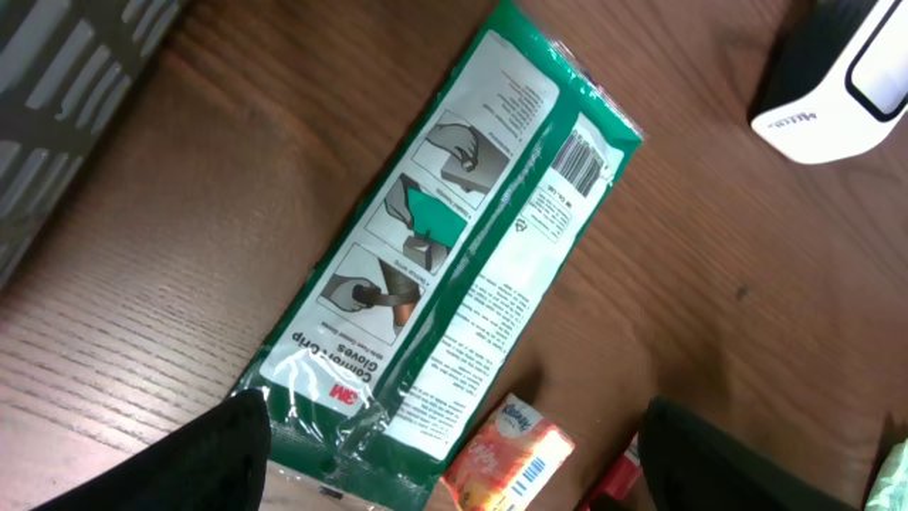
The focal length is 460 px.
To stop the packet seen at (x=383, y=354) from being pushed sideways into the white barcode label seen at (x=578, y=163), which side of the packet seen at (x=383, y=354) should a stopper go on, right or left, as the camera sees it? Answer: Right.
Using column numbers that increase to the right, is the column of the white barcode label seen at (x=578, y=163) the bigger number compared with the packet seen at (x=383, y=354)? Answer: Yes.
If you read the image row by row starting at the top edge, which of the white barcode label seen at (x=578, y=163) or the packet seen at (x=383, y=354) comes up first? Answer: The white barcode label.
